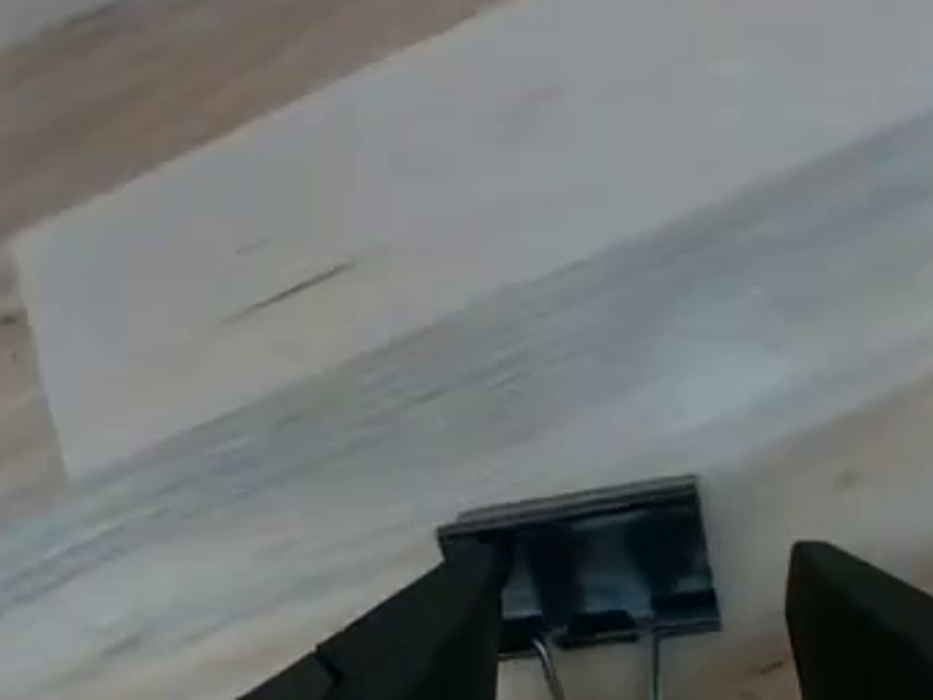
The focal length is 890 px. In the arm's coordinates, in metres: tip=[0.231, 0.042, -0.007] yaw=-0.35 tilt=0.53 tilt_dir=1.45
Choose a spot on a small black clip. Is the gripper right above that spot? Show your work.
Small black clip: pixel (578, 556)
Spot straight below the gripper: (655, 587)
Error right in the image ~ -0.010 m
Error up in the image ~ 0.004 m
Image right, in the arm's axes = (cos(yaw), sin(yaw)) = (cos(-0.35), sin(-0.35)) = (0.939, -0.343)
Image up, in the arm's axes = (-sin(yaw), cos(yaw)) = (0.343, 0.939)
Move = error right * image right + error up * image up = -0.010 * (0.939, -0.343) + 0.004 * (0.343, 0.939) = (-0.008, 0.007) m
New position = tip + move = (0.231, 0.042) + (-0.008, 0.007) = (0.223, 0.049) m
Length of the move = sqrt((-0.008)**2 + 0.007**2) = 0.011 m
Lined up (within 0.02 m)? 0.011 < 0.02, so yes
